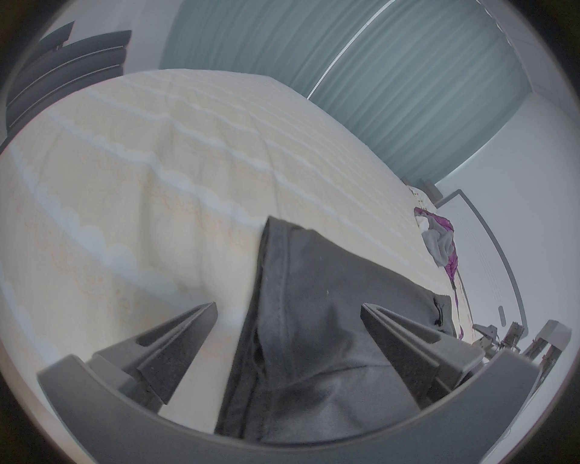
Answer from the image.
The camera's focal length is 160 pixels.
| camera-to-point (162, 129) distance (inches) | 4.8 |
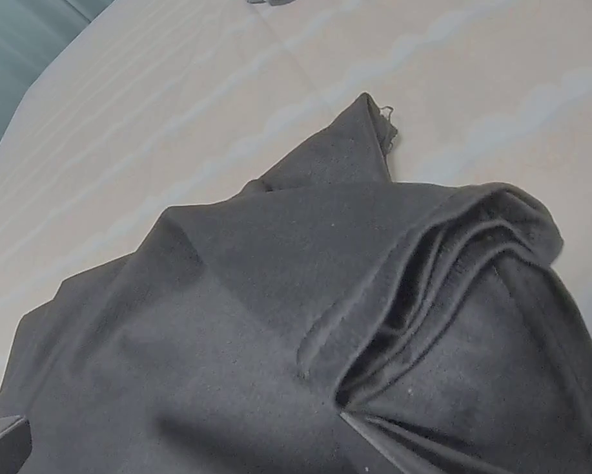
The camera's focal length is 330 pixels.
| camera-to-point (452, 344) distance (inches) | 3.8 |
